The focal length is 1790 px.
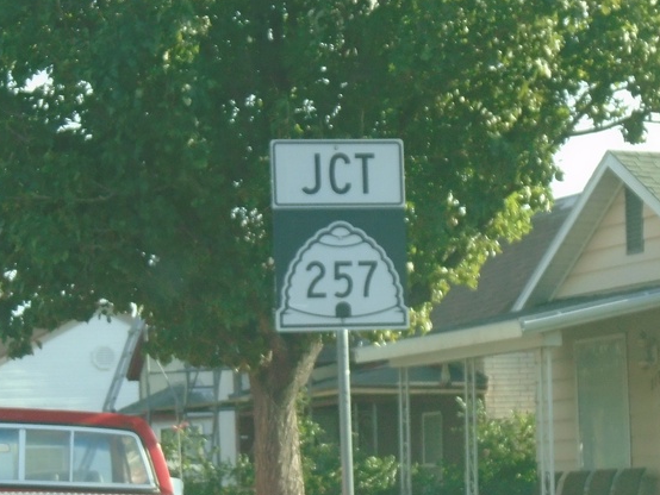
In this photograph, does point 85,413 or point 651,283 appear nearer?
point 85,413

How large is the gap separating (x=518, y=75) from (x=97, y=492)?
371 centimetres

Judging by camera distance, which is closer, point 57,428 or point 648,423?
point 57,428

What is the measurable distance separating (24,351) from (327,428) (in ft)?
56.9

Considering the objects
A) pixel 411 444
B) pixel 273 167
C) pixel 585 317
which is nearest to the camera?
pixel 273 167

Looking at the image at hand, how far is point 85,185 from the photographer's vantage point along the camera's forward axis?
10.9 m

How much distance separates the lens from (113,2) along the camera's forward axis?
1104cm

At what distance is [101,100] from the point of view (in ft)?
34.6

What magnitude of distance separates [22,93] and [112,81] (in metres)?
1.20

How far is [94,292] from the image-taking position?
37.4ft

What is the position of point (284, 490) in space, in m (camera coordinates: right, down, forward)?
(-0.30, 1.61, 11.85)

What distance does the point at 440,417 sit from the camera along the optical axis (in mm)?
27548

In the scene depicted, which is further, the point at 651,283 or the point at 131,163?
the point at 651,283

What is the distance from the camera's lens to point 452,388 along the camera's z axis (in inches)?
1047

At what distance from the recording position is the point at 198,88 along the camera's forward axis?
34.5 ft

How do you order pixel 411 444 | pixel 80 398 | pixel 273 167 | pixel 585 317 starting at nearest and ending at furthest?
1. pixel 273 167
2. pixel 585 317
3. pixel 411 444
4. pixel 80 398

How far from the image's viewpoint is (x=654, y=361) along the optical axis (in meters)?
18.9

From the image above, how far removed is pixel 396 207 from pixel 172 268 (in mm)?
1619

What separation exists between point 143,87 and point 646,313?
9.68m

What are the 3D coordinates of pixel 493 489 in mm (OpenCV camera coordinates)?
(1927, 2852, 21029)

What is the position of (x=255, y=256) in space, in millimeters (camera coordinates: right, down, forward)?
(-466, 56, 11210)

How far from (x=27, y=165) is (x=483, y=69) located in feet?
9.42

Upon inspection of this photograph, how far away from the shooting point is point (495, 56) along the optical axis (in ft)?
36.2
